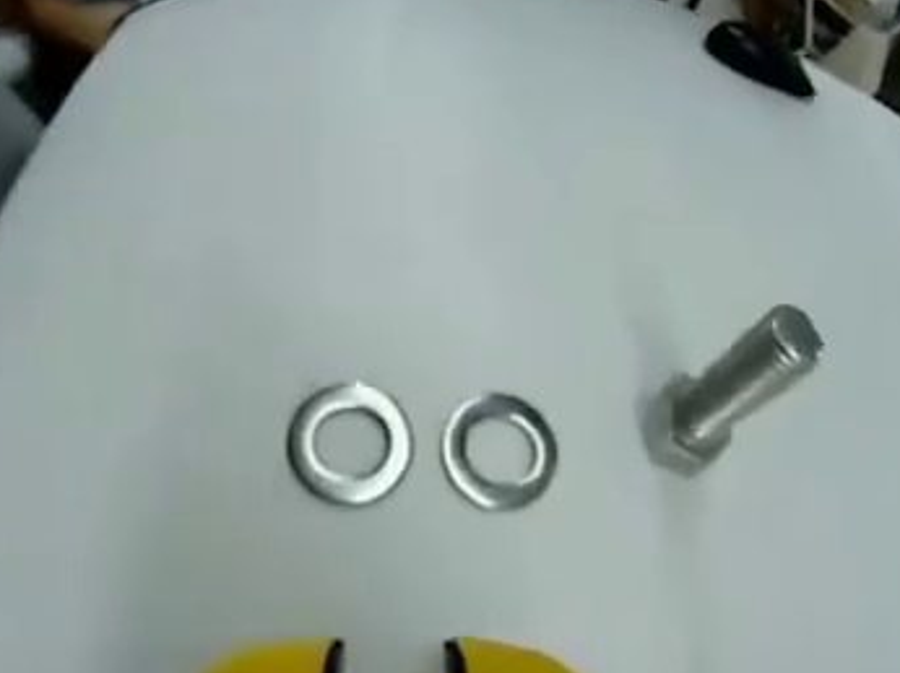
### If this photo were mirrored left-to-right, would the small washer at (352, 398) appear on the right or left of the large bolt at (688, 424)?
right

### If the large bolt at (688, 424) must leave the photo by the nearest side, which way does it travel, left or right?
right

